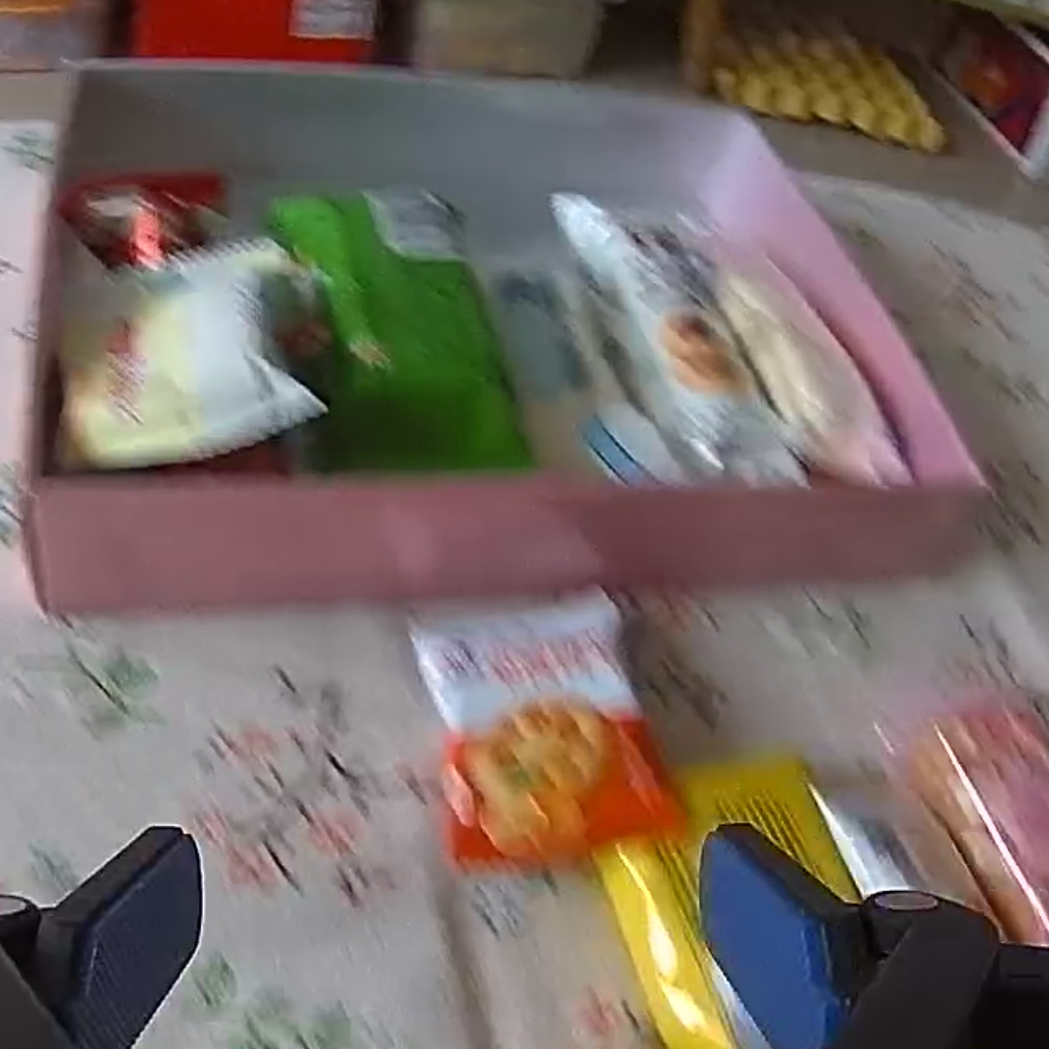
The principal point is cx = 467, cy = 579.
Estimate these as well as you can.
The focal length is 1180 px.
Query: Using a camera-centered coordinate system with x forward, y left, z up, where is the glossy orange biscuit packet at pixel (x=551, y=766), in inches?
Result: [9.9, -0.9, -1.6]
